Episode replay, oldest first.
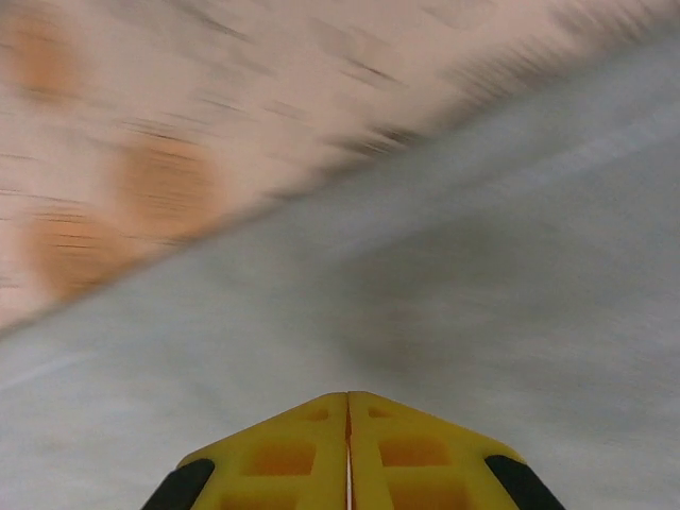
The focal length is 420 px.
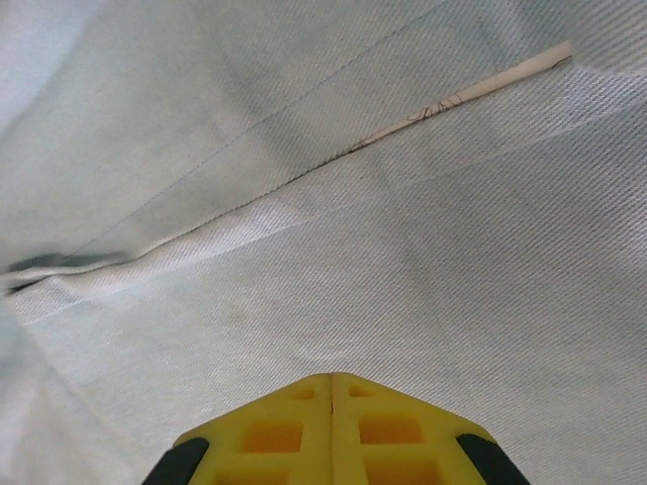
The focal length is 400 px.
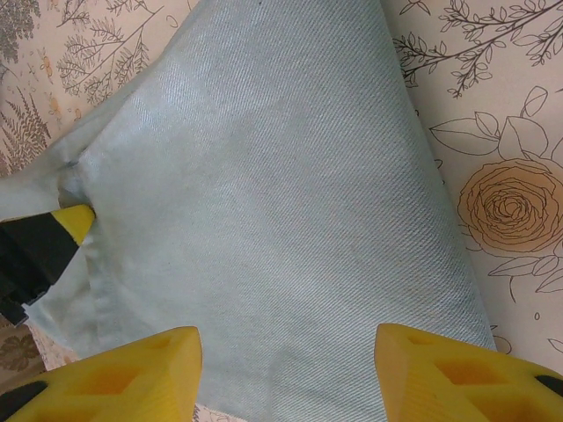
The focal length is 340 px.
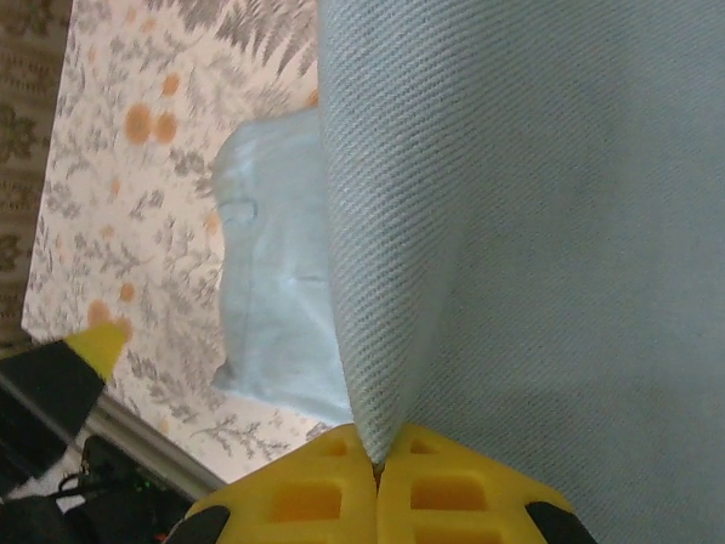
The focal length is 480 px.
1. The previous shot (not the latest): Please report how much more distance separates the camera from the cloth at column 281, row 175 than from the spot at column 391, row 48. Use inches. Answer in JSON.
{"result_in": 1.6}
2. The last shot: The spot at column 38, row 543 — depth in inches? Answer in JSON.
{"result_in": 13.7}
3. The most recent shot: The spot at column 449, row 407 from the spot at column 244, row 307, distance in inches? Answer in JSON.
{"result_in": 12.3}
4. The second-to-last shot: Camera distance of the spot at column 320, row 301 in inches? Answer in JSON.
{"result_in": 7.1}
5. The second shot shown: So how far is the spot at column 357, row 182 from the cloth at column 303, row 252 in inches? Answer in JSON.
{"result_in": 1.4}
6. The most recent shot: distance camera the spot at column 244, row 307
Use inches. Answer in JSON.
{"result_in": 15.5}
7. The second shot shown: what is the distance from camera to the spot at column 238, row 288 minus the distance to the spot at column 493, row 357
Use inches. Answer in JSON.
{"result_in": 1.1}
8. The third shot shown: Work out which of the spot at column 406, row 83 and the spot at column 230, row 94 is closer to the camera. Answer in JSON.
{"result": "spot at column 406, row 83"}
